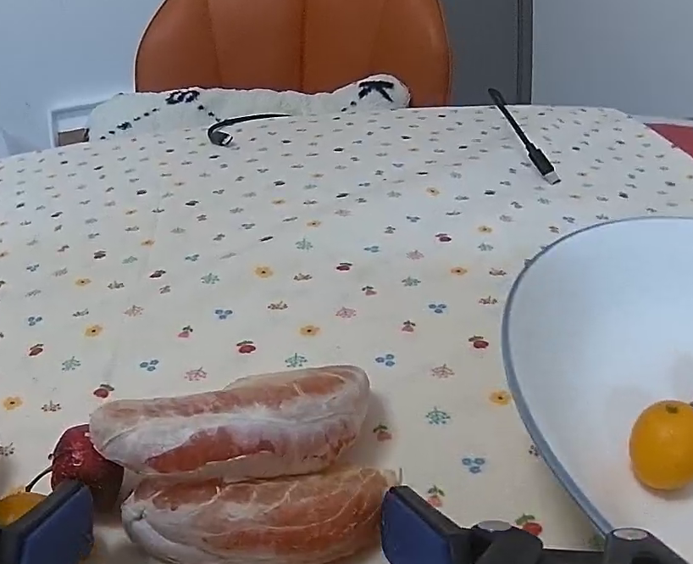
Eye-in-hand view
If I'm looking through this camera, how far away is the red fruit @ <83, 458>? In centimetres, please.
That's 15.7 centimetres.
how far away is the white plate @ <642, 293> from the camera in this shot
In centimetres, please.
23.0 centimetres, roughly.
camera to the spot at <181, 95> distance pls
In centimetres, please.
The depth is 85.5 centimetres.
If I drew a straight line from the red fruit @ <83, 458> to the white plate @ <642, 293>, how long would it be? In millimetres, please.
approx 207 millimetres
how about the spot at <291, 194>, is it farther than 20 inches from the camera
no
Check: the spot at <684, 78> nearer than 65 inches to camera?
yes
